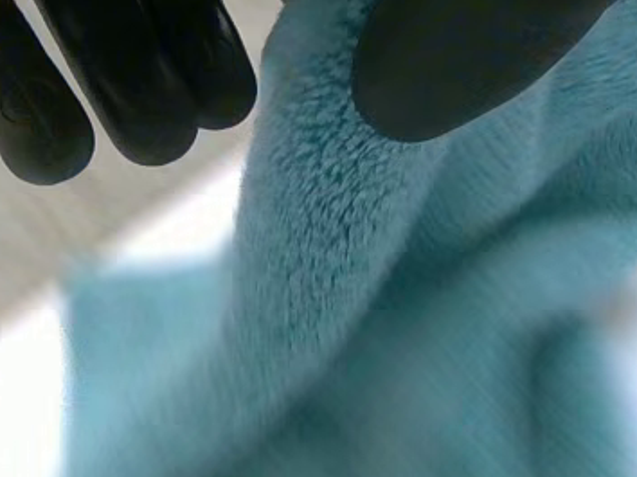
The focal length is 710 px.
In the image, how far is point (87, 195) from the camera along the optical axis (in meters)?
0.734

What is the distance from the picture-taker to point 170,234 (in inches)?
28.91

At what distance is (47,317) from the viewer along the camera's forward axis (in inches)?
26.71

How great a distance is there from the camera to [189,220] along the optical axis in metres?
0.748

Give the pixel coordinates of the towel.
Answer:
(448, 274)

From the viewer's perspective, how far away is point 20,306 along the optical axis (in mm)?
707

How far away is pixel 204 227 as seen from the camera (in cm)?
72.0

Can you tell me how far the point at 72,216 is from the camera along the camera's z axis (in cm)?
72.8
